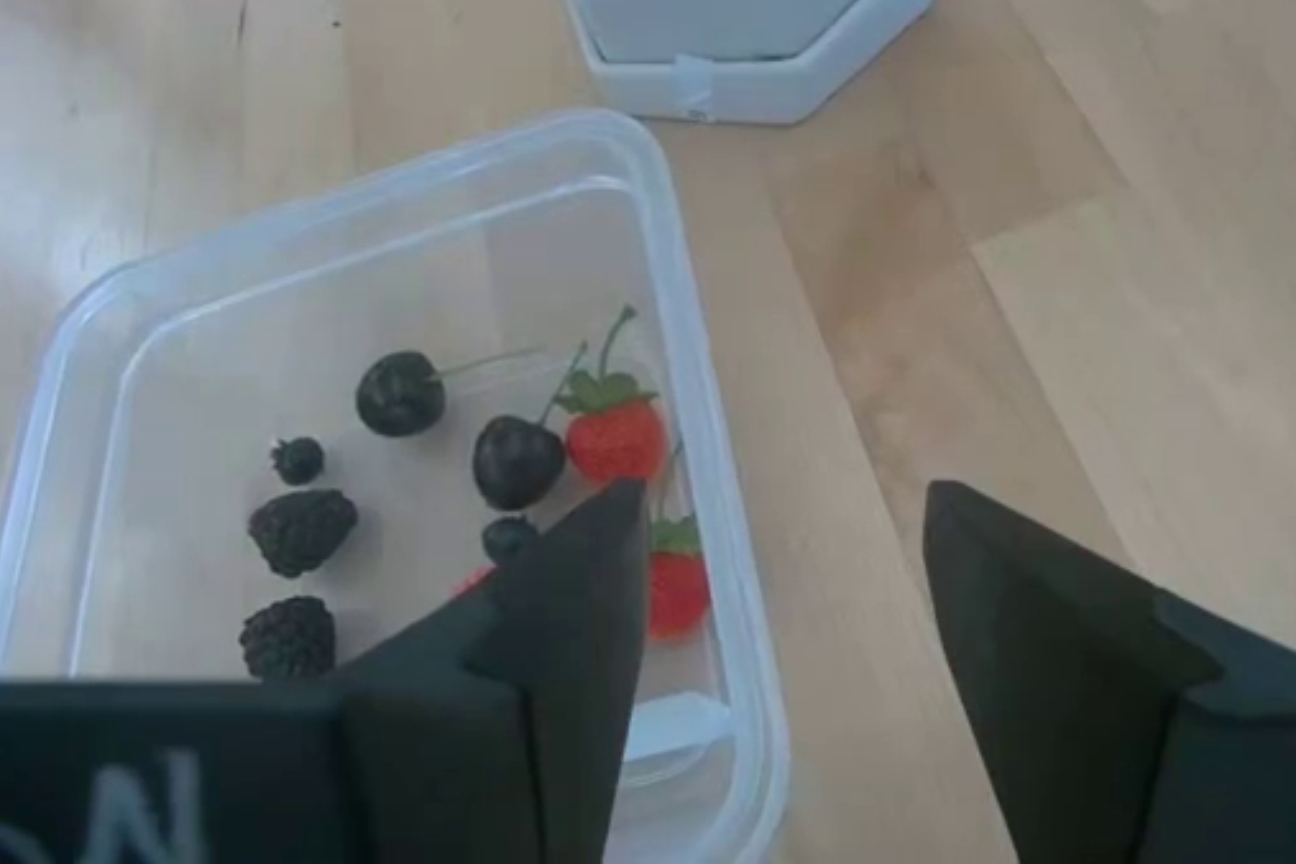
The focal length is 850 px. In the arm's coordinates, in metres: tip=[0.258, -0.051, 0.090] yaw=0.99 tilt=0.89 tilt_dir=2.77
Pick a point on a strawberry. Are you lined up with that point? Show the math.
Strawberry: at (617, 428)
Going straight down, the gripper lands at: (863, 684)
Gap right in the picture ≈ -0.056 m
Gap up in the picture ≈ 0.063 m
Picture right, in the arm's axes = (cos(yaw), sin(yaw)) = (cos(0.99), sin(0.99)) = (0.549, 0.836)
Picture up, in the arm's axes = (-sin(yaw), cos(yaw)) = (-0.836, 0.549)
Move = gap right × picture right + gap up × picture up = -0.056 × (0.549, 0.836) + 0.063 × (-0.836, 0.549) = (-0.083, -0.012) m
Target = tip + move = (0.258, -0.051) + (-0.083, -0.012) = (0.175, -0.063) m
Distance to move = √((-0.083)² + (-0.012)²) = 0.084 m
Lined up (within 0.02 m)? 0.084 ≥ 0.02, so no
